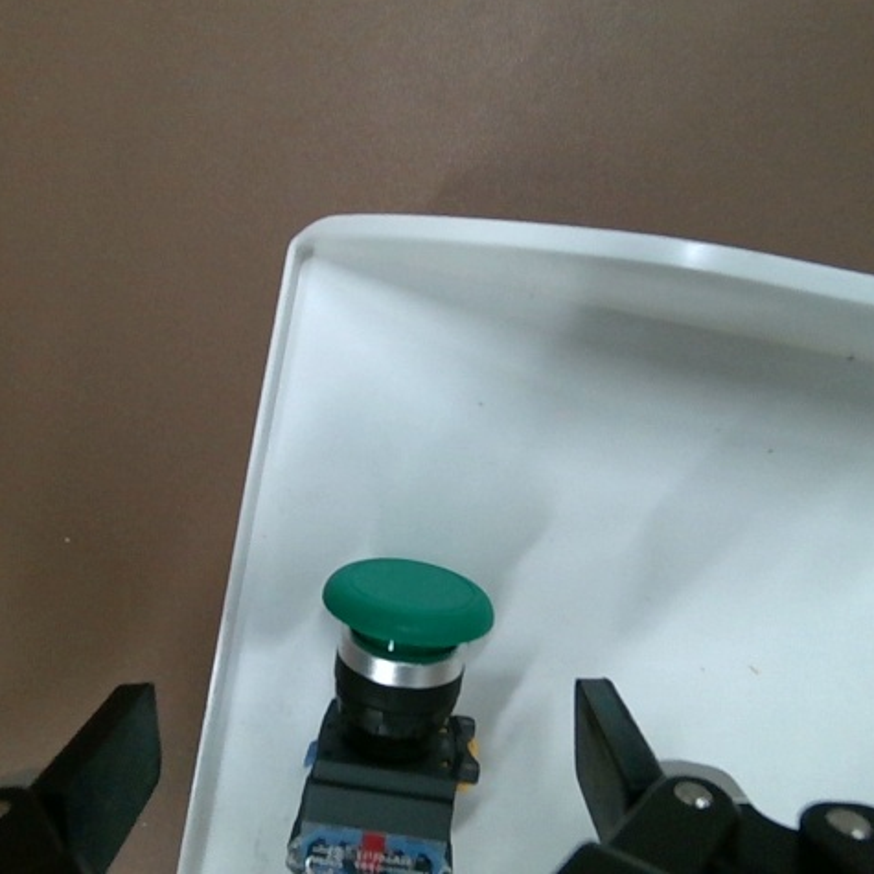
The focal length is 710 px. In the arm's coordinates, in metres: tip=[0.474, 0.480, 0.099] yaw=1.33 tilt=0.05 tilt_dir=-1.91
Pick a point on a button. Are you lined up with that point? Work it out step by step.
Button: at (405, 626)
Spot straight below the gripper: (365, 694)
Offset right in the image ≈ 0.010 m
Offset up in the image ≈ 0.023 m
Image right, in the arm's axes = (cos(yaw), sin(yaw)) = (cos(1.33), sin(1.33)) = (0.238, 0.971)
Image up, in the arm's axes = (-sin(yaw), cos(yaw)) = (-0.971, 0.238)
Move = offset right × image right + offset up × image up = 0.010 × (0.238, 0.971) + 0.023 × (-0.971, 0.238) = (-0.020, 0.015) m
New position = tip + move = (0.474, 0.480) + (-0.020, 0.015) = (0.454, 0.495) m
Distance to move = √((-0.020)² + 0.015²) = 0.025 m
Lined up (within 0.02 m)? 0.025 ≥ 0.02, so no
